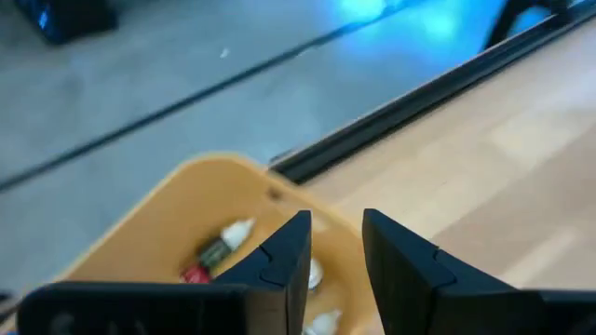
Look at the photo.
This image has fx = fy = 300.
[request] What's the length of the vector from pixel <370, 254> to the pale cap located at <238, 232>?
[reply] 156 mm
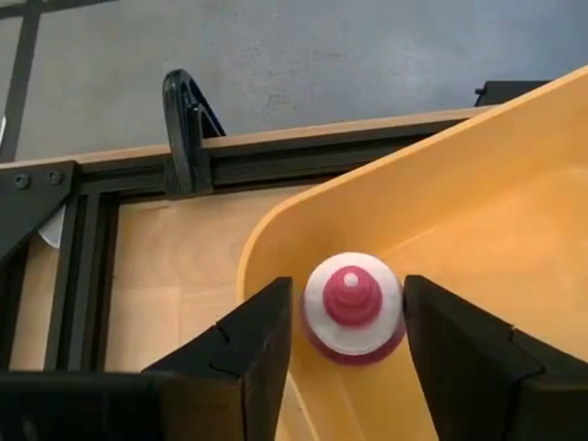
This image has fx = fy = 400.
[request] What's the length of the vector from the small red bottle located at <353, 305> to pixel <379, 80>?
[reply] 1164 mm
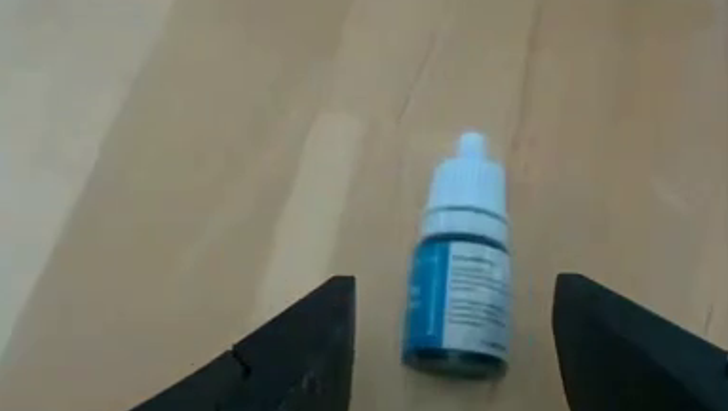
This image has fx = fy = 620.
[request] What's the length of the vector from pixel <436, 362> to the blue food coloring bottle located at <460, 276>?
[reply] 17 mm
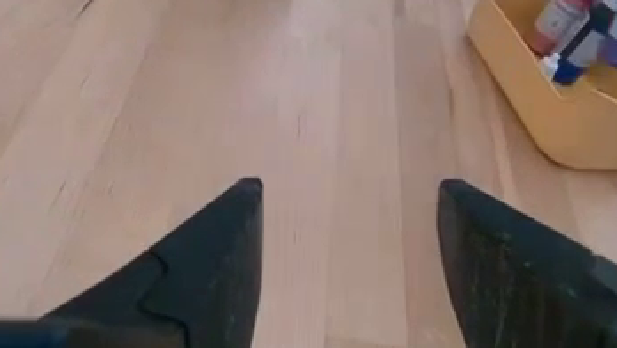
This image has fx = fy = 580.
[request] What's the length of the vector from pixel <156, 134> to pixel <307, 107>?
[reply] 108 mm
